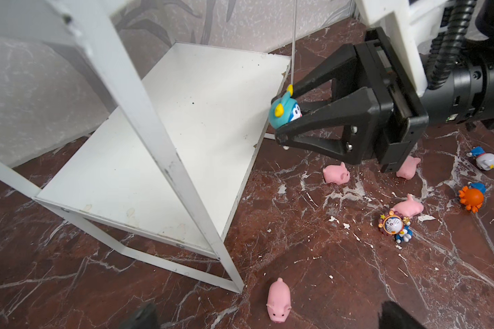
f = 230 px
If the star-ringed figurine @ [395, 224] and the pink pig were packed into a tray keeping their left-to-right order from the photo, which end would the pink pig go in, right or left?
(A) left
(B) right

A

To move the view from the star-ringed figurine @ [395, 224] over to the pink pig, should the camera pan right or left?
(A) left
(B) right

A

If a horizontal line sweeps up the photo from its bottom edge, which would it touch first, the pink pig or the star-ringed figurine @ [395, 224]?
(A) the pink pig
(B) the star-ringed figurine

A

